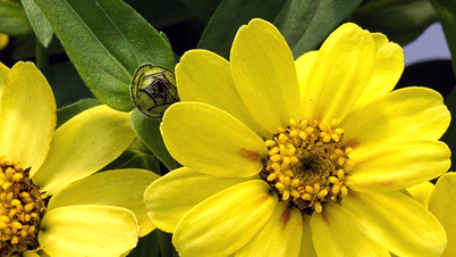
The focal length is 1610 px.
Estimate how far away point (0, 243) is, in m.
0.218
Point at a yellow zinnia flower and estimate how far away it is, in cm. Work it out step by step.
Pixel: (300, 163)
Edge pixels: (157, 181), (447, 167)
Size in the image = √((447 − 157)² + (181 − 167)²) = 290 px
Real size ≈ 3.9 cm
Depth = focal length × real size / size in the image = 1610 × 3.9 / 290 = 21.7 cm
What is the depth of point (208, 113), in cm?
21.0
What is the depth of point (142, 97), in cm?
21.3
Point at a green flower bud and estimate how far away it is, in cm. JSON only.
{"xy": [153, 90], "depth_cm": 21.2}
